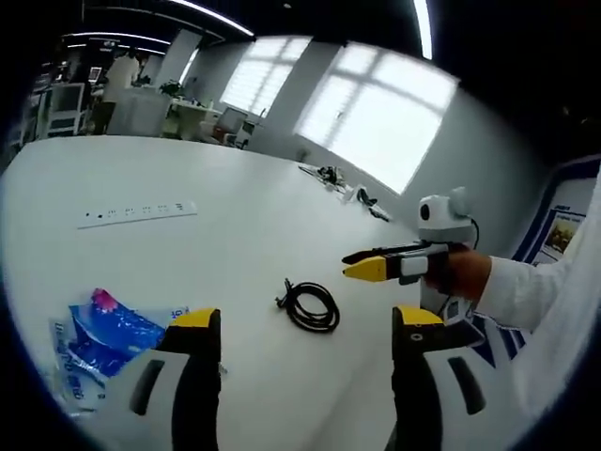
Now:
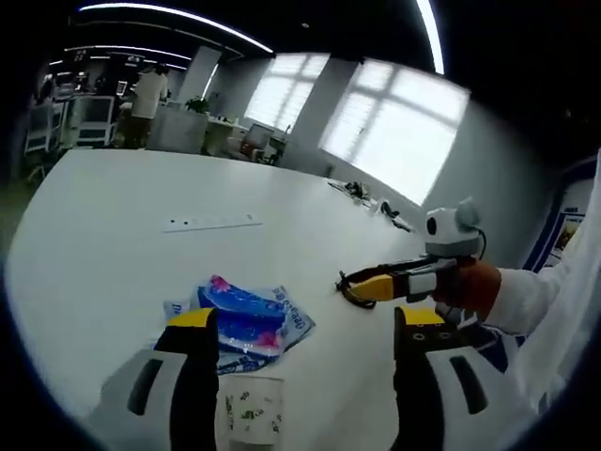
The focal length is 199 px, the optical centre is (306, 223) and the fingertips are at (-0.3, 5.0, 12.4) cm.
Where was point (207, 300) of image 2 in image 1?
[79, 325]
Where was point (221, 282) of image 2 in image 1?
[106, 298]
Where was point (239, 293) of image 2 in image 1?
[127, 315]
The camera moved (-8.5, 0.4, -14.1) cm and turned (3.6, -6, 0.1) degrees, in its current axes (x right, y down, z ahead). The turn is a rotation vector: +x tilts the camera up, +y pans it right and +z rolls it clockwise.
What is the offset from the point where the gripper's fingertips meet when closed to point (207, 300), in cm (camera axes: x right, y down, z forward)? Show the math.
In image 1: (79, 325)
Lens distortion: too large to triangulate
Depth by eye ≈ 22.6 cm
Right of the camera ≈ -13.2 cm
Down from the camera ≈ 10.3 cm
From the fingertips = (right, down, depth) − fingertips = (-13.2, 10.3, 22.6) − (-0.3, 5.0, 12.4) = (-12.9, 5.3, 10.2) cm
Between the fingers? no
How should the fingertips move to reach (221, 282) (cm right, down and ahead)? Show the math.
In image 1: (106, 298)
Lens distortion: too large to triangulate
Depth by eye ≈ 28.6 cm
Right of the camera ≈ -13.6 cm
Down from the camera ≈ 9.4 cm
From the fingertips = (right, down, depth) − fingertips = (-13.6, 9.4, 28.6) − (-0.3, 5.0, 12.4) = (-13.3, 4.4, 16.2) cm
Between the fingers? no
